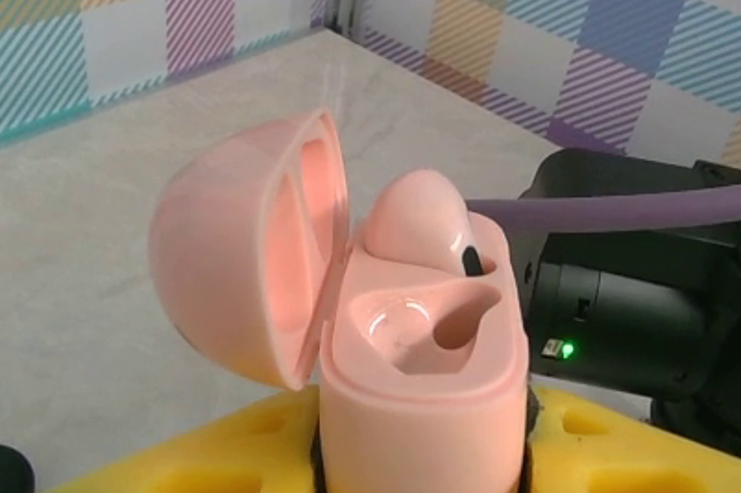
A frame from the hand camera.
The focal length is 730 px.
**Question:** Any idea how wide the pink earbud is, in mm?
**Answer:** Maybe 12 millimeters.

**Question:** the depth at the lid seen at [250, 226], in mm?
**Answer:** I'd say 68 millimeters.

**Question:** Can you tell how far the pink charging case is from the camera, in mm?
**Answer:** Roughly 68 millimeters from the viewpoint.

